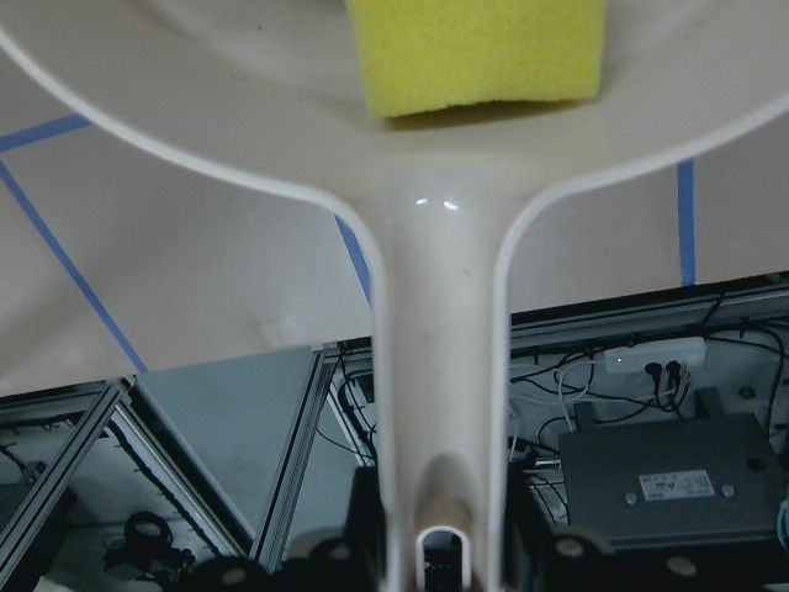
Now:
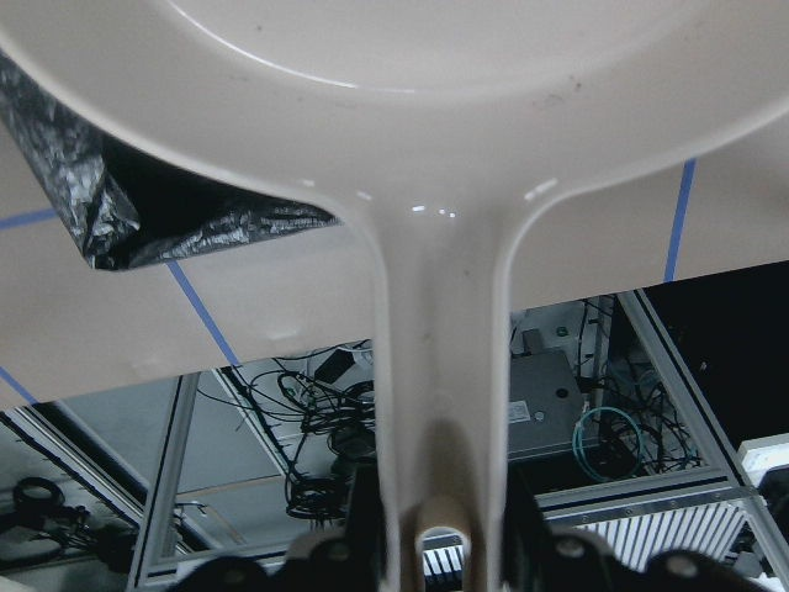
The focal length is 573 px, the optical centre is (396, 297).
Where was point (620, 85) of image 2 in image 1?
out of view
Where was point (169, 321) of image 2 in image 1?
[311, 261]
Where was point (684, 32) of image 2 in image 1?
out of view
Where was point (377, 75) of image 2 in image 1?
out of view
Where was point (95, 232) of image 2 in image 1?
out of view
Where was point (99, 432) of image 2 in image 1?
[213, 470]
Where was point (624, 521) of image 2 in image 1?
out of view
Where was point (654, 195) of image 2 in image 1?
out of view
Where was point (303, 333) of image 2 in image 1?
hidden
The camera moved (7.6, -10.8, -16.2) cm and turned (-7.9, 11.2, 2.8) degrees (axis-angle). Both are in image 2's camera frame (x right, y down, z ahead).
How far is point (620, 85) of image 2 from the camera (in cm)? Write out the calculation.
In image 1: out of view, so can't triangulate
Depth by eye: about 16.3 cm
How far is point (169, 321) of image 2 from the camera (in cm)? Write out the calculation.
In image 1: (311, 261)
Lens distortion: small
With the camera's turn undone = (311, 261) rotated by (7.9, -11.2, -2.8) degrees = (185, 184)
Parallax in y = 184 - 321 = -137 px
Pixels from centre = 184 - 297 = -113 px
Depth = (focal length * move down - pixels from centre * move ahead) / parallax = (573 * (-10.8) - (-113) * (-16.2)) / (-137) = (-6188.4 - 1830.6) / (-137) = -8019 / (-137) = 58.5 cm
